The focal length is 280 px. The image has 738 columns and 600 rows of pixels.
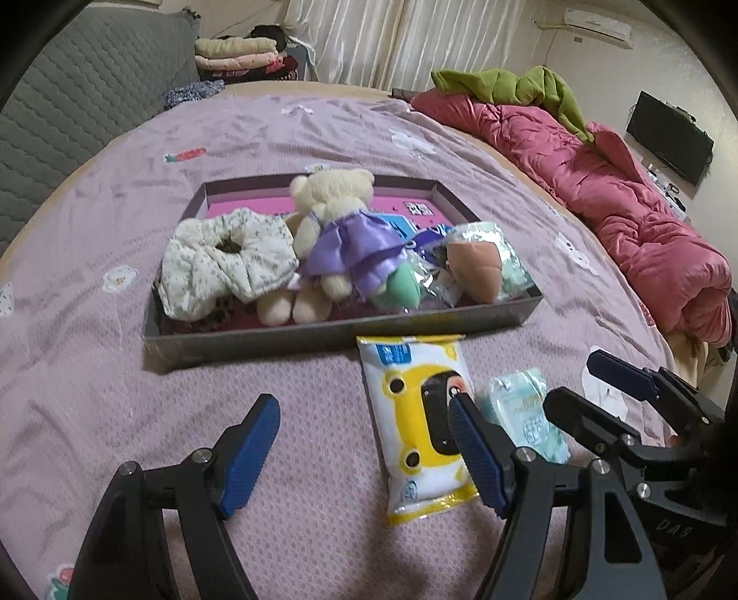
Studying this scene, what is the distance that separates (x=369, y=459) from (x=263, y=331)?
0.305 ft

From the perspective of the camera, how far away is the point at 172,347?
136mm

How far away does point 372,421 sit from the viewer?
16.0 centimetres

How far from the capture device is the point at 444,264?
8.76 inches

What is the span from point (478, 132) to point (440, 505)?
1080mm

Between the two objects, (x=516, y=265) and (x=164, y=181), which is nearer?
(x=516, y=265)

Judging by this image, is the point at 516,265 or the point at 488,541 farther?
the point at 516,265

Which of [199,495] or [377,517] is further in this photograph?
[377,517]

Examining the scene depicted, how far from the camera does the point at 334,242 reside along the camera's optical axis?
161 millimetres

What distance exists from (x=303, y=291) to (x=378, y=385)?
0.073 m

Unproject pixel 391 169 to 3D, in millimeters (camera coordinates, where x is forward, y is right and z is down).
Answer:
(384, 39, -233)

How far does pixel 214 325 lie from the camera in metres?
0.167

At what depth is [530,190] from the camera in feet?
1.702

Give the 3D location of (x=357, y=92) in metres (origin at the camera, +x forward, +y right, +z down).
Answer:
(1.017, -0.041, -1.096)

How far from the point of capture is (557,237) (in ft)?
1.294

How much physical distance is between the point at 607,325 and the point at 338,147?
49.8cm

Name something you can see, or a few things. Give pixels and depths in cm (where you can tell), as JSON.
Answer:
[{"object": "yellow wipes packet", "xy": [415, 424], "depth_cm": 15.0}, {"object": "cream teddy bear", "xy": [322, 203], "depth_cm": 17.3}, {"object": "shallow dark box", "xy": [322, 334], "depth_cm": 16.1}, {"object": "lilac bedspread", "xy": [115, 194]}, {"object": "floral scrunchie", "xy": [221, 265], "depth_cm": 14.3}]

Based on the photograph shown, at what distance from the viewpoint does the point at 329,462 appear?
141 mm
